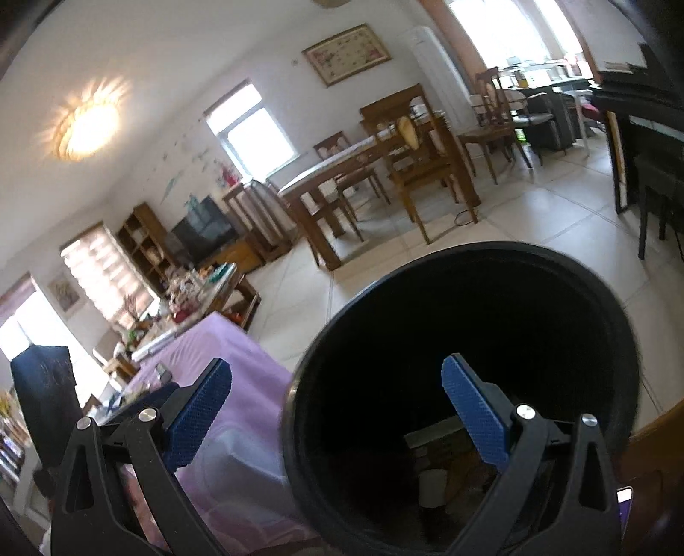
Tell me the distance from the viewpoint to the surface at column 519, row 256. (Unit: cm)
About 18.5 cm.
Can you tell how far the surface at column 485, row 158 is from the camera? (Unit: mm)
About 1792 mm.
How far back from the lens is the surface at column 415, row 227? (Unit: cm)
About 192.3 cm.
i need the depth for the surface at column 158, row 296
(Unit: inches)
About 145.9 in.
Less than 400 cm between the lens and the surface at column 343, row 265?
Yes.
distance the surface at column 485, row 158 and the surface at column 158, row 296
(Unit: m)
About 4.834 m.
